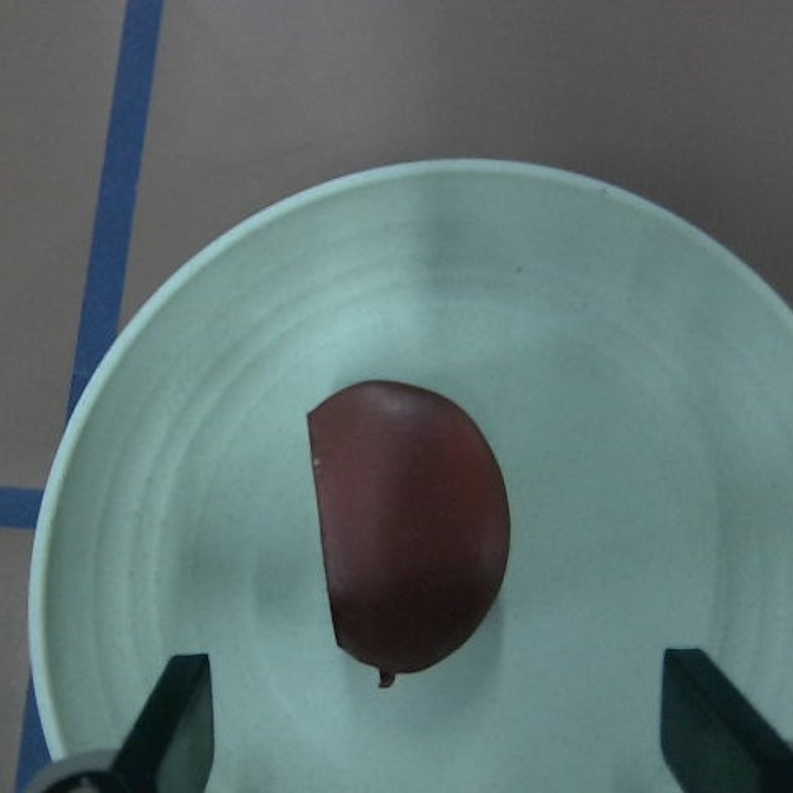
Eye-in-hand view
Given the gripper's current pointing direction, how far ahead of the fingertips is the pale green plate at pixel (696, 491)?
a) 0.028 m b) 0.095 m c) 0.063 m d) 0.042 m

d

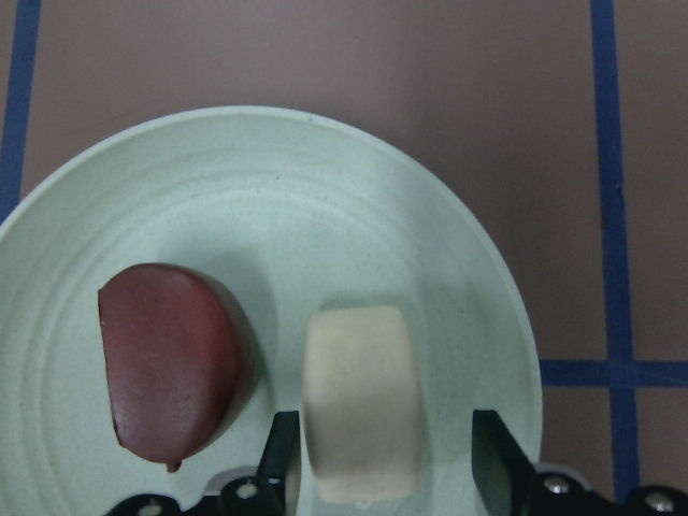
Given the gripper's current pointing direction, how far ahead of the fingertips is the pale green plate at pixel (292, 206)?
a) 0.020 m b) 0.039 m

b

